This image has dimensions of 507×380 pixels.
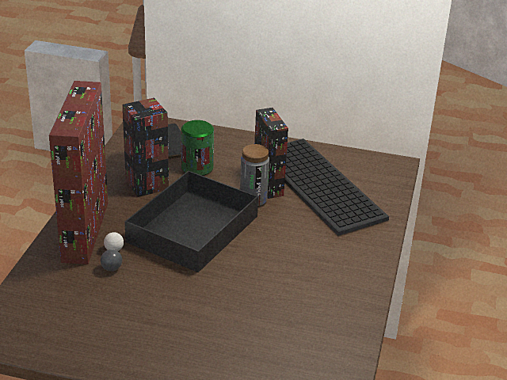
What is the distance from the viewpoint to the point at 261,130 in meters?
2.061

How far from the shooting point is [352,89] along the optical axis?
2382 mm

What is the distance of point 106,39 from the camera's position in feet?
14.425

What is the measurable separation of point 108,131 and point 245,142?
132.2 centimetres

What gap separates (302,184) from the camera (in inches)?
83.73

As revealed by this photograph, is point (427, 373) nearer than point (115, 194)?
No

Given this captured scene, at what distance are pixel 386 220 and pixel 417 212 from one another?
1.316 meters

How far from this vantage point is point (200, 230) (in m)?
1.991

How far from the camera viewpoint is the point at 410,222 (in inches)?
100.60

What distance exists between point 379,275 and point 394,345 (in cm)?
93.1

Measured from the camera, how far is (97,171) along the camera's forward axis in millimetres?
1917

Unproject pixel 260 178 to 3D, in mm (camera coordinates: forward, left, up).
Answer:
(2029, -14, 25)

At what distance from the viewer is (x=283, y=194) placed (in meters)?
2.111

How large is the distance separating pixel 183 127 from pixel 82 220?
0.399 meters

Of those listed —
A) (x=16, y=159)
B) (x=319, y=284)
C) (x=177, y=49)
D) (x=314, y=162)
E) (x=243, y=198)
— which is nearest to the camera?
(x=319, y=284)

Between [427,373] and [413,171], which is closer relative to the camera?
[413,171]

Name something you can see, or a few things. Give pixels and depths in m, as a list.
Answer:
- box [79,171]: 1.764 m
- bin [192,220]: 2.020 m

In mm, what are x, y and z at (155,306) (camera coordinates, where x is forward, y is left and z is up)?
(1792, 184, -220)
